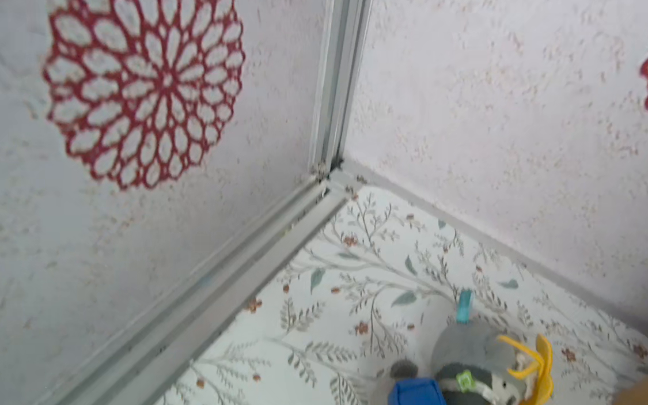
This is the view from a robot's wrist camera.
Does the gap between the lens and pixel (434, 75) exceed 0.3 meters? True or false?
true

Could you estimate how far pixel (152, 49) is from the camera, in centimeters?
29.7 centimeters

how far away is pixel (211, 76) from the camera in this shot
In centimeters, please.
35.2 centimeters

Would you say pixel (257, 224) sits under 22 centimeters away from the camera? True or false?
false

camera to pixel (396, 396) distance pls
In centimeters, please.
25.8 centimeters

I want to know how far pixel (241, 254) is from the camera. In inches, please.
16.9 inches

